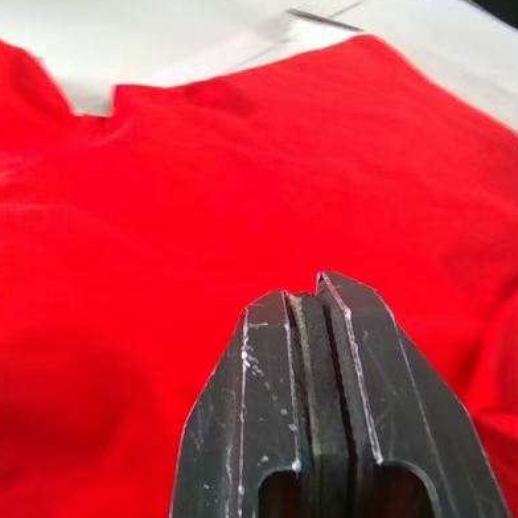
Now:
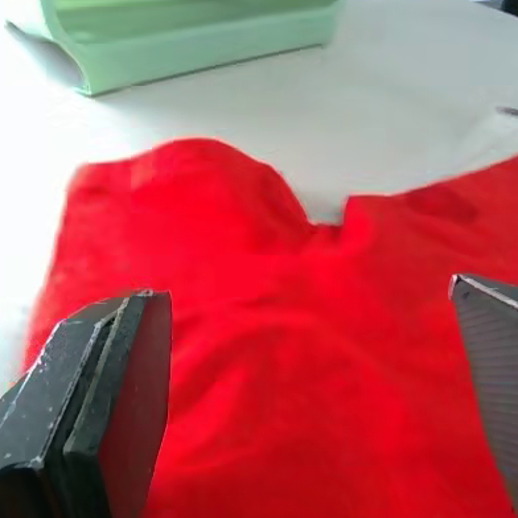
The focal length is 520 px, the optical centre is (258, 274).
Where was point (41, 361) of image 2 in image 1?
on the gripper
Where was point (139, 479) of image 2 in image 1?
on the gripper
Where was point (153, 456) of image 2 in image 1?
on the gripper
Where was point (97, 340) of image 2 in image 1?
on the gripper
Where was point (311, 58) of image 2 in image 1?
out of view
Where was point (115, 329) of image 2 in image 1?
on the gripper
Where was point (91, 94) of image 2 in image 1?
out of view
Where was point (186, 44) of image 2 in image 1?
out of view
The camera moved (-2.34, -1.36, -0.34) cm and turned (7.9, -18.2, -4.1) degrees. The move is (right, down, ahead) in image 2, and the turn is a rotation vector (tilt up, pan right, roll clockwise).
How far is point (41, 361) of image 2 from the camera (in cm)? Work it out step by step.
Match in image 1: it moves with the camera, so can't triangulate
Depth by eye ~ 6.7 cm
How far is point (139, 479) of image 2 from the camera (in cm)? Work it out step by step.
Match in image 1: it moves with the camera, so can't triangulate
Depth by eye ~ 7.3 cm
